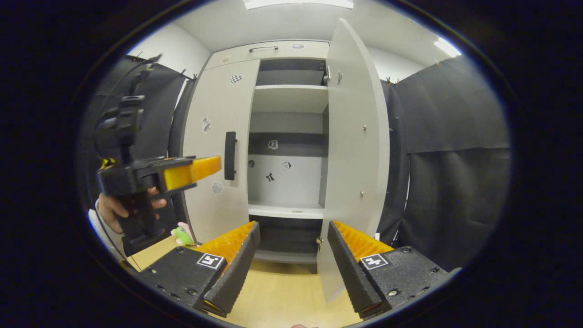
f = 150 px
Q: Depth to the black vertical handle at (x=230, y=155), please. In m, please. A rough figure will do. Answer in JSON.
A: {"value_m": 0.33}
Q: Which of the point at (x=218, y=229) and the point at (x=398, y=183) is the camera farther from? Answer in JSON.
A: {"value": "point at (x=398, y=183)"}
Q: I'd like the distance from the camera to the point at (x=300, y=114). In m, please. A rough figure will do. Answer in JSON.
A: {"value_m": 0.58}
